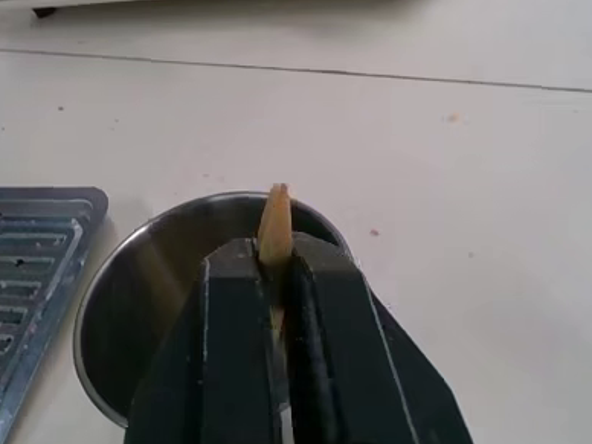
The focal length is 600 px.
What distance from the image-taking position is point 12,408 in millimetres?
210

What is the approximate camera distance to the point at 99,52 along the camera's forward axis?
1.282 feet

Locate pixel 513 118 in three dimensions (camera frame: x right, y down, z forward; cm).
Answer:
(9.2, -4.4, 26.2)

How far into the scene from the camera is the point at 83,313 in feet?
0.515

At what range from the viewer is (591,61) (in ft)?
0.901

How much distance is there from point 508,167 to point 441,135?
0.111ft

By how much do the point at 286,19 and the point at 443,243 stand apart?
0.649ft

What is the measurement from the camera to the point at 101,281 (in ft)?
0.526

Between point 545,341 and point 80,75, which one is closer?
point 545,341

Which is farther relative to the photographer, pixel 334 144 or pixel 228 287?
pixel 334 144

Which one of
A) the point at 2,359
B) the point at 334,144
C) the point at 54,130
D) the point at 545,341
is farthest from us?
the point at 54,130

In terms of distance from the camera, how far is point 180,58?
360 mm

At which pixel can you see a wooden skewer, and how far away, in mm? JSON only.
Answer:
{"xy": [276, 223], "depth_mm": 86}

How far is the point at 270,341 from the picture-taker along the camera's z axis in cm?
6.8

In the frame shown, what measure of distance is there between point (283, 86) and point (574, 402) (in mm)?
204

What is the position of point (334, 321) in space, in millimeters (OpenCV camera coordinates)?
(4, 11, 71)

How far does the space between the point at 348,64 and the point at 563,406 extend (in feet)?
0.653

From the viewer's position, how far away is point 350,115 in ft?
0.944
